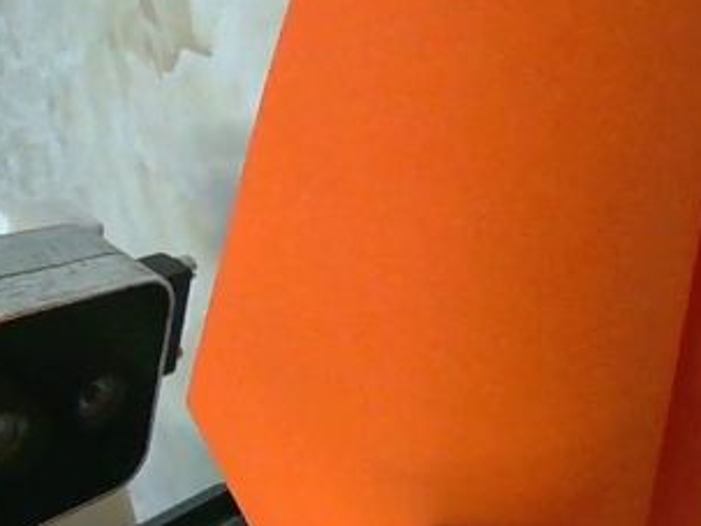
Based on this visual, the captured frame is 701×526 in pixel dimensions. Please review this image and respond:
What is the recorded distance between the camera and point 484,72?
0.080 m

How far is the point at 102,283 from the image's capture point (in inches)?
5.52

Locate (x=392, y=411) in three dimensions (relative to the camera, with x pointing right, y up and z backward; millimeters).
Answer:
(4, -15, -93)

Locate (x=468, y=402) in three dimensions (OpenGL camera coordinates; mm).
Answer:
(11, -13, -86)

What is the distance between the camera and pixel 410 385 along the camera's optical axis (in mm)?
91

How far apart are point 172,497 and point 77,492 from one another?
0.147 m

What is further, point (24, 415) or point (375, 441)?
point (24, 415)

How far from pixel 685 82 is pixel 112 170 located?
9.09 inches

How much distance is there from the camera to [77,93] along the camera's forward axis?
0.989 ft

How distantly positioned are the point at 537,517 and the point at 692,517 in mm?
16

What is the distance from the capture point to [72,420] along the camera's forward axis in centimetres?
14.5

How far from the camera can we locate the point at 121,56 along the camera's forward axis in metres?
0.250

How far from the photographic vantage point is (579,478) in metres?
0.084

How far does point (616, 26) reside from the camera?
75 millimetres

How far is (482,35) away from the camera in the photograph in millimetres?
80

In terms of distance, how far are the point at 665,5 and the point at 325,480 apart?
0.208 feet

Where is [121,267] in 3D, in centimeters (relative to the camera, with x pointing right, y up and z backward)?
(-3.6, -0.1, -14.7)

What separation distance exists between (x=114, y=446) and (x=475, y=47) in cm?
10.3

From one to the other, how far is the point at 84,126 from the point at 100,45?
0.043 meters
